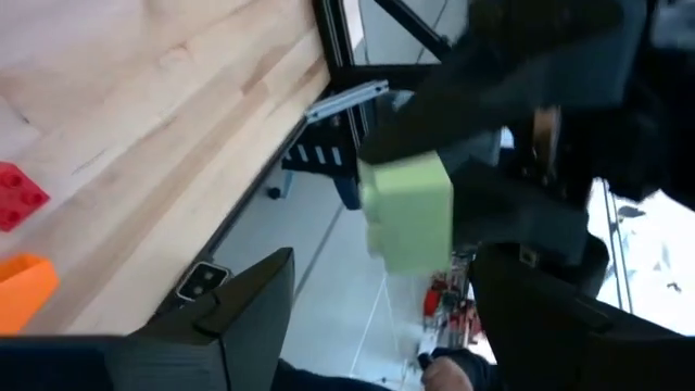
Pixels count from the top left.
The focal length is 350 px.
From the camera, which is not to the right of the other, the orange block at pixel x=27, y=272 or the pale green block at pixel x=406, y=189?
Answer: the orange block
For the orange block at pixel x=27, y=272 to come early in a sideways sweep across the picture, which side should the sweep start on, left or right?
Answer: left
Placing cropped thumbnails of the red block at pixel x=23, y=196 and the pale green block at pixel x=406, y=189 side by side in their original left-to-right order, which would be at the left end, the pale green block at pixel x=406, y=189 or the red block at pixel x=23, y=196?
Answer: the red block
